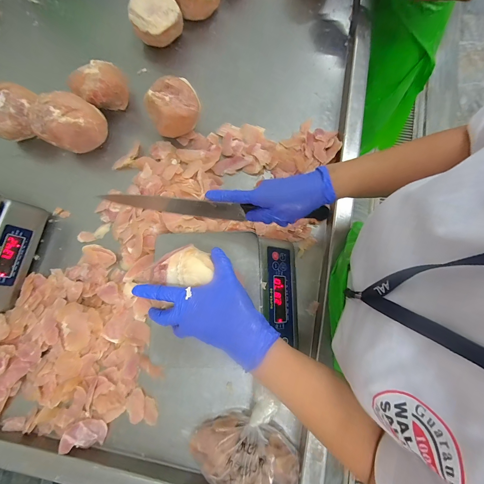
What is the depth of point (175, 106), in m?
0.53
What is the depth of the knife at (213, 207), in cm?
41.4
